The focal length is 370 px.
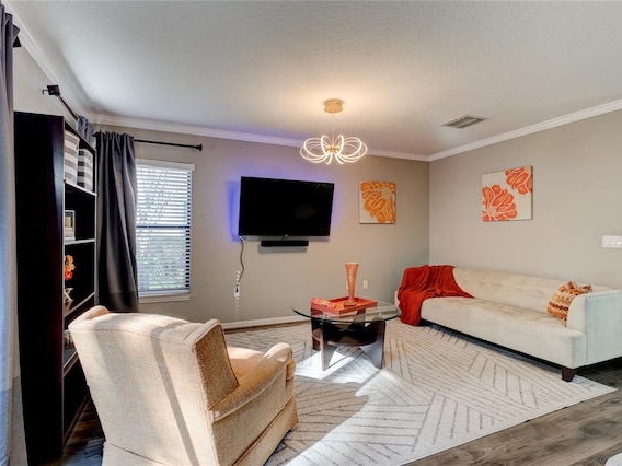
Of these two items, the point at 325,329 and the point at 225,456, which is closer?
the point at 225,456

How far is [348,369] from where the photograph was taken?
325 centimetres

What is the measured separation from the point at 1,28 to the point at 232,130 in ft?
9.28

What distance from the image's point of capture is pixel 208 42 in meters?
2.37

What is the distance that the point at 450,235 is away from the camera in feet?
18.1

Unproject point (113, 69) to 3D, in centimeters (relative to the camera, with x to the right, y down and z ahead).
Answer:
(-151, -125, 275)

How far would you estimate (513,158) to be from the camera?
4.55 metres

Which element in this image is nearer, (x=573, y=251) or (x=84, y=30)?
(x=84, y=30)

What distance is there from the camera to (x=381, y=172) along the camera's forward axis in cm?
548

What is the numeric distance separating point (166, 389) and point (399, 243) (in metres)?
4.61

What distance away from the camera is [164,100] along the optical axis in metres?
3.39

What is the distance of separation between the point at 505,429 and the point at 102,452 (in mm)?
2406

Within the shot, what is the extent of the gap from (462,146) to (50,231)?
16.3 ft

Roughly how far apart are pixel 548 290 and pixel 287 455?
326 centimetres

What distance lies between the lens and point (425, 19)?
2.13 m

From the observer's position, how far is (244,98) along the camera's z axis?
11.0ft

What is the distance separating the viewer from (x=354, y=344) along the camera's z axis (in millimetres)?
3178

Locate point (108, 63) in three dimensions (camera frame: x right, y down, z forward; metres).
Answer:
(-1.50, -1.25, 2.66)

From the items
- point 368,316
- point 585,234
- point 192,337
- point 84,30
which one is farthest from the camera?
point 585,234

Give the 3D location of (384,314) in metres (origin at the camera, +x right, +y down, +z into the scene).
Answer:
(0.64, 0.71, 3.20)

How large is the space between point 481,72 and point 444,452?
264cm

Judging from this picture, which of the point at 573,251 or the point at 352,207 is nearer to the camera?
the point at 573,251

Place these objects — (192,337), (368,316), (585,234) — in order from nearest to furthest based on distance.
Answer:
1. (192,337)
2. (368,316)
3. (585,234)
